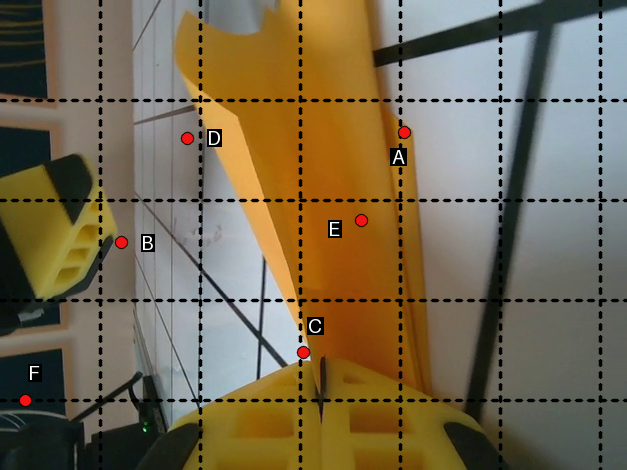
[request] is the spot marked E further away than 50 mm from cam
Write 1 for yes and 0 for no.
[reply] 1
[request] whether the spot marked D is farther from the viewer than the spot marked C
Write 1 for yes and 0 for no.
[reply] 1
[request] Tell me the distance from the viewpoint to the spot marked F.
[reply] 627 mm
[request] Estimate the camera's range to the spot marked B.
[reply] 626 mm
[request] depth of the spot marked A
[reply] 81 mm
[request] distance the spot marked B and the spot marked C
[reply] 585 mm
